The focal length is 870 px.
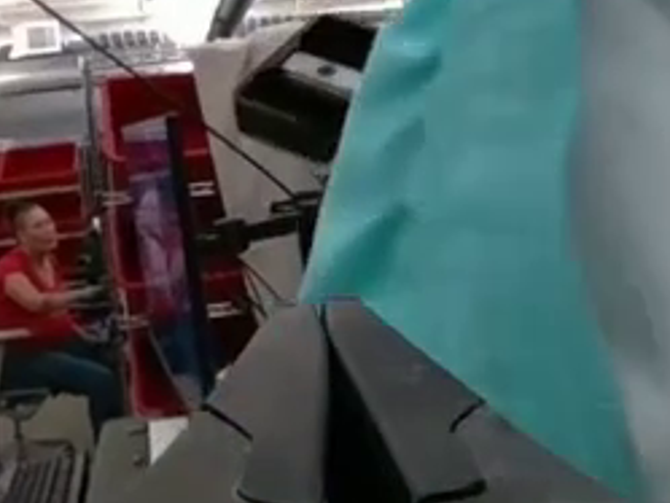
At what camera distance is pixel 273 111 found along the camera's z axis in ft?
0.925

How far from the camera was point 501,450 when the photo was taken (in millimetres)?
70

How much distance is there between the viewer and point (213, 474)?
6.4 cm

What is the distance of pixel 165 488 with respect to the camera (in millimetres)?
62

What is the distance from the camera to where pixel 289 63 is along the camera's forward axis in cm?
27.2

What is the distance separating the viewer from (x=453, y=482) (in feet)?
0.214

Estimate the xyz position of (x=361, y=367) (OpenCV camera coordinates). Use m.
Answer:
(0.002, 0.011, 0.085)

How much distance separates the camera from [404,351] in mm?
89

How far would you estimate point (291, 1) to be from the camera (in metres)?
4.860

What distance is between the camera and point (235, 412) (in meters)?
0.074
